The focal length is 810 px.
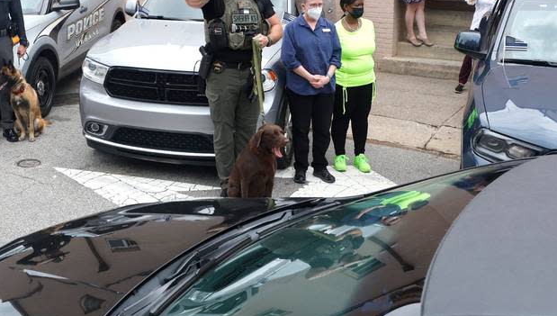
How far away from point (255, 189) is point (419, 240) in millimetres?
3504

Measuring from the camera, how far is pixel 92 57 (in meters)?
7.49

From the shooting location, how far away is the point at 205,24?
6371mm

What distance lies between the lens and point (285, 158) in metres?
7.61

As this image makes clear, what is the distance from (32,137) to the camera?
8.61 m

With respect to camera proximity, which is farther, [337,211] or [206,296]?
[337,211]

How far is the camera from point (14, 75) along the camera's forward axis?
8318mm

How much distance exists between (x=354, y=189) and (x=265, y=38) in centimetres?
159

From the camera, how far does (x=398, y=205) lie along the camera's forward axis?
283cm

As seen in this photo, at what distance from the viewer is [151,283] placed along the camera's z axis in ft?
9.26

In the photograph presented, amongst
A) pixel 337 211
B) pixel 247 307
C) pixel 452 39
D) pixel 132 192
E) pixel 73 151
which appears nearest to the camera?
pixel 247 307

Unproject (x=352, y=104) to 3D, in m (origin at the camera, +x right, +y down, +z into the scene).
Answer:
(0.67, -0.49, 7.54)

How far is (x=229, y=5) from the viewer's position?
20.6ft

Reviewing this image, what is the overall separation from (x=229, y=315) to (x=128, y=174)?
5.36 meters

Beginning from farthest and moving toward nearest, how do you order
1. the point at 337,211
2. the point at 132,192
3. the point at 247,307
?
1. the point at 132,192
2. the point at 337,211
3. the point at 247,307

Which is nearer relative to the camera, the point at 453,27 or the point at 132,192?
the point at 132,192

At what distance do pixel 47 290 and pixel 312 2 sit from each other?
4466mm

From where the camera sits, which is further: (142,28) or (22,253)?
(142,28)

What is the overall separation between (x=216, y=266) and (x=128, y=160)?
5391mm

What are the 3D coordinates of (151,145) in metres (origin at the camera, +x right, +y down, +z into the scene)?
(-1.14, -0.11, 7.20)

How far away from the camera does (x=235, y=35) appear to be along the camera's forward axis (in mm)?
6267

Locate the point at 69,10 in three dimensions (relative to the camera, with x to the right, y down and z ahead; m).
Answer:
(-2.61, -1.85, 9.87)

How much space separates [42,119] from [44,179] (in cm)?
194
